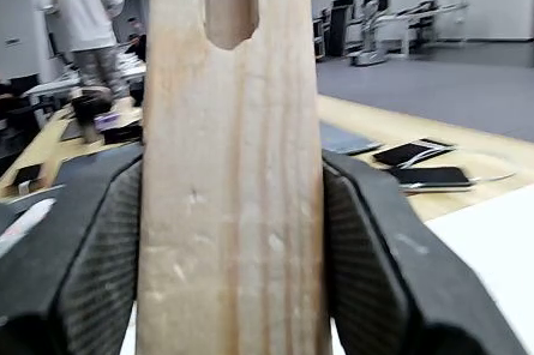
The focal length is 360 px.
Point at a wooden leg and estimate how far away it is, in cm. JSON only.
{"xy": [233, 350], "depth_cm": 7.0}
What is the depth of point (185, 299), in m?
0.07
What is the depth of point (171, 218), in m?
0.08
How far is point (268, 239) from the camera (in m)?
0.07
